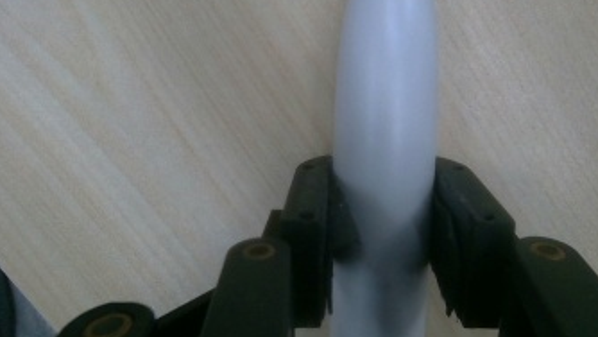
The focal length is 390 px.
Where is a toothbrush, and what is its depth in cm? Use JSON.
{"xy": [384, 140], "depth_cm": 8.4}
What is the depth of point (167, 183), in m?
0.117
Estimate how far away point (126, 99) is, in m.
0.112
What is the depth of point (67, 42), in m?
0.108
